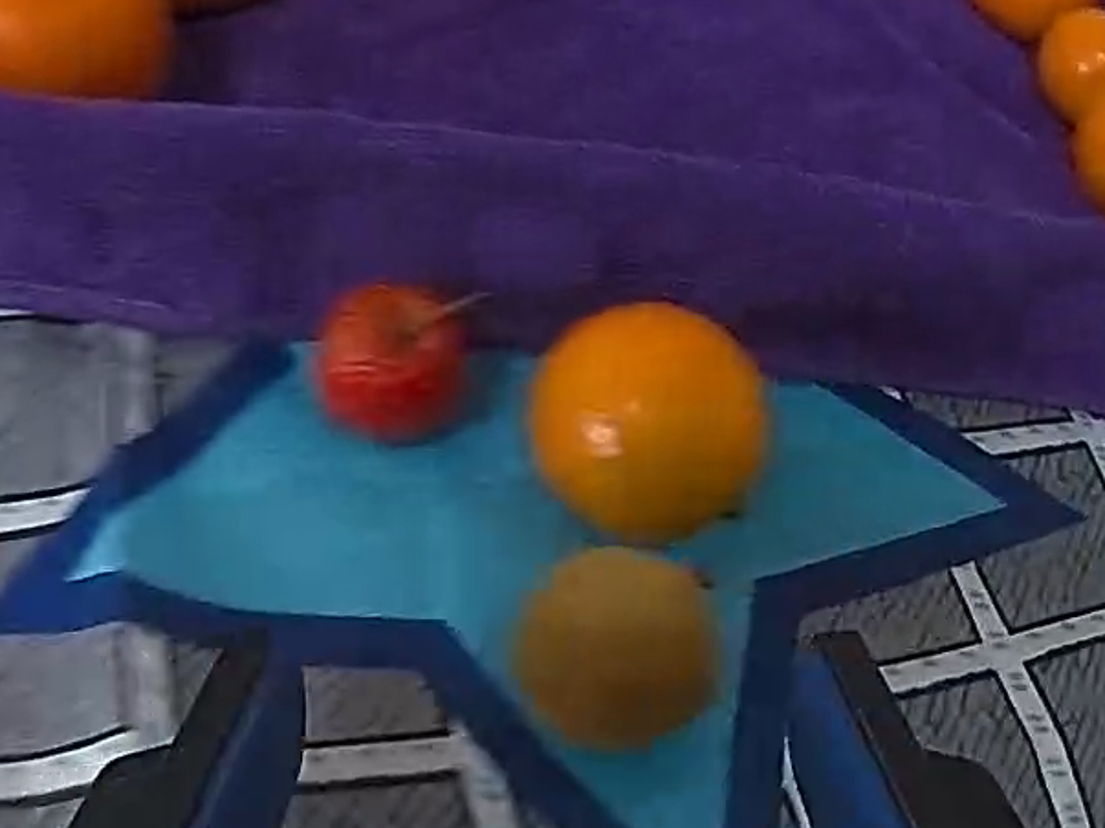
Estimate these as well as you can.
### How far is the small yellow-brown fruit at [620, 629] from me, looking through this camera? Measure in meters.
Approximately 0.132 m.

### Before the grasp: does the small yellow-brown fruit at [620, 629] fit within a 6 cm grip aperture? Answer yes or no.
Yes.

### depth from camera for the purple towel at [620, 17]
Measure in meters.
Approximately 0.246 m.

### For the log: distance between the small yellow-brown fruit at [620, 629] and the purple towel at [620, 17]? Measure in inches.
Approximately 6.2 in.

